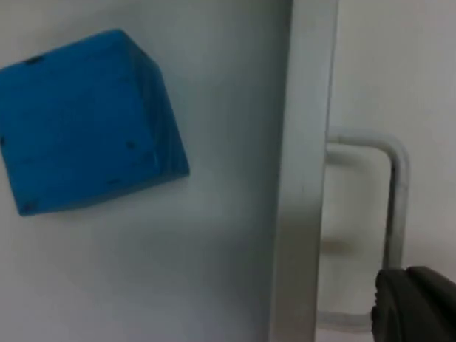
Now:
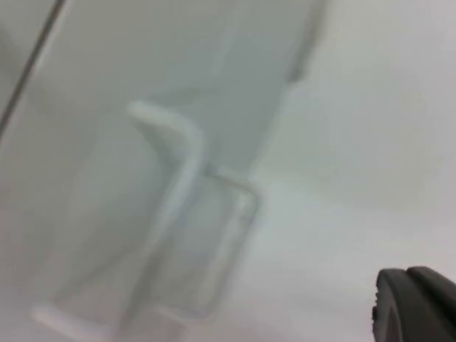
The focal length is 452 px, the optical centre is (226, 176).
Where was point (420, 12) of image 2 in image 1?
out of view
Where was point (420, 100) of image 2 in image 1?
out of view
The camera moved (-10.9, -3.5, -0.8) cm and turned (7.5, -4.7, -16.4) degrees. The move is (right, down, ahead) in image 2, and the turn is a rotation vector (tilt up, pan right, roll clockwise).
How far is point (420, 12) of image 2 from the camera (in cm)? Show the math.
Same point in image 1: out of view, so can't triangulate
Estimated depth ≈ 24.5 cm
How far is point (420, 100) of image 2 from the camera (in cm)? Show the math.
Same point in image 1: out of view, so can't triangulate
Estimated depth ≈ 23.7 cm
